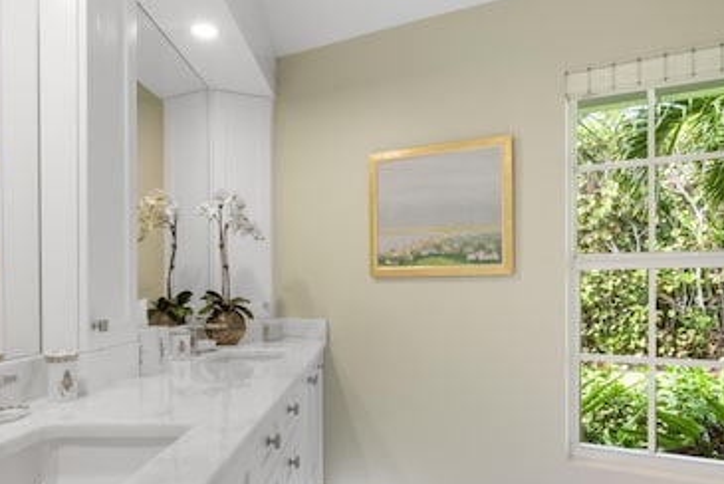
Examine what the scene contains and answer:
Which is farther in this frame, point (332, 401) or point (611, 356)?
point (332, 401)

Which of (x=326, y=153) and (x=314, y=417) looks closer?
(x=314, y=417)

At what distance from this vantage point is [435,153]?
260cm

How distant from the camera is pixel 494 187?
2446 mm

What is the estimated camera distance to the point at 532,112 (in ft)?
7.88

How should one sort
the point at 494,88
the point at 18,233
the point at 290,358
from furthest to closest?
the point at 494,88 → the point at 290,358 → the point at 18,233

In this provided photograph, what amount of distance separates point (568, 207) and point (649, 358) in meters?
0.71

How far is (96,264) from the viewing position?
4.92ft

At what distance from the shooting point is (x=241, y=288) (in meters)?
2.83

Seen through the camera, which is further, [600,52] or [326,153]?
[326,153]

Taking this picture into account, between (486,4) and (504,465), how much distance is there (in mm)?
2086

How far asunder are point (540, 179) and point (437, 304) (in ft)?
2.40

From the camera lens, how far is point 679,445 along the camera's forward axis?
214 cm

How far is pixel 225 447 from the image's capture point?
36.2 inches

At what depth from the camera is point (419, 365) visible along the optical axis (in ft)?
8.36

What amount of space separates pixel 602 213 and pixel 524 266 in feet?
1.32

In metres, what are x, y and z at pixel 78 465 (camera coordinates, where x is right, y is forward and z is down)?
(-0.59, 1.06, 0.46)

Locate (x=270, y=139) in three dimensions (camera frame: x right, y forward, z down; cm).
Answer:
(-50, 300, -55)

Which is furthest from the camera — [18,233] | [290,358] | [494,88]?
[494,88]

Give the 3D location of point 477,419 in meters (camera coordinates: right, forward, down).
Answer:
(0.53, 2.38, 0.82)

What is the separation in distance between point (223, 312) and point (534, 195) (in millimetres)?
1542

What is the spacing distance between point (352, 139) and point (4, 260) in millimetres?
1785

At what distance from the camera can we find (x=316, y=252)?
9.36 ft
